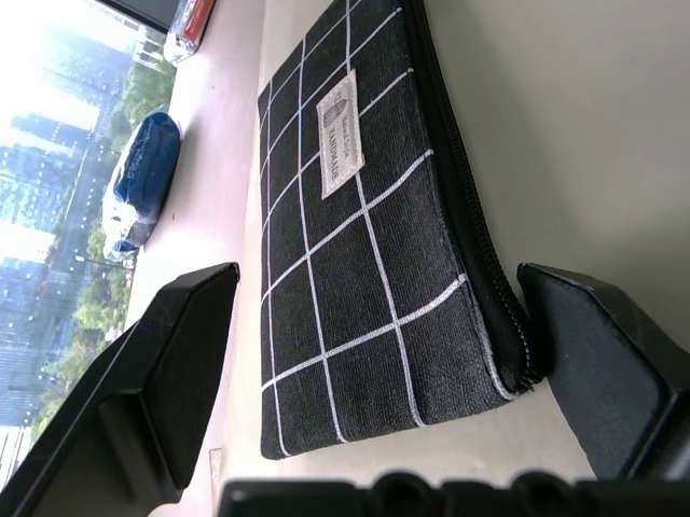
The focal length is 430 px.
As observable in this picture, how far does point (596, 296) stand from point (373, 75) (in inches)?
4.97

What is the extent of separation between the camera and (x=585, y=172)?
0.344ft

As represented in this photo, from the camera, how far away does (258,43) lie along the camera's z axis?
367 millimetres

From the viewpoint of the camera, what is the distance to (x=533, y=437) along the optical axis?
98mm

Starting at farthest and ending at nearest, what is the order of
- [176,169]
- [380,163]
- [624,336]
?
[176,169], [380,163], [624,336]

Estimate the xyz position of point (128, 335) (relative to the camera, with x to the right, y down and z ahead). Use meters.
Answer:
(-0.034, 0.012, 0.067)

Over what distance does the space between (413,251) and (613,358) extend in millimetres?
66

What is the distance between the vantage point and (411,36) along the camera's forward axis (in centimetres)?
15.7

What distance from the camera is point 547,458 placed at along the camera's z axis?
0.095m

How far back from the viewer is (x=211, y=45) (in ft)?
1.697

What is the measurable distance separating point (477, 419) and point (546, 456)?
20 millimetres

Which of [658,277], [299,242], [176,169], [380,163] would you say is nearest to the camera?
[658,277]

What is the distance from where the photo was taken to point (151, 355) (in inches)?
2.50

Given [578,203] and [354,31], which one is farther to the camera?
[354,31]

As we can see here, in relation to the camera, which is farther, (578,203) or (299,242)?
(299,242)

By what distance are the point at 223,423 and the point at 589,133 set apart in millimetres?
227

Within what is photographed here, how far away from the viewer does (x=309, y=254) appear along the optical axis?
17.1 cm

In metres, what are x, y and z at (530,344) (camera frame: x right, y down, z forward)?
(0.044, 0.019, 0.099)

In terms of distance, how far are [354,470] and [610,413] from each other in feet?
0.328

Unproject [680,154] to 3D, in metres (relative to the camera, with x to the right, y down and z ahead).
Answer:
(0.073, -0.023, 0.090)

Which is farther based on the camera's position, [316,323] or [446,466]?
[316,323]

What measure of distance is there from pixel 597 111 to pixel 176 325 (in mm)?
111

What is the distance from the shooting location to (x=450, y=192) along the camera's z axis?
123mm
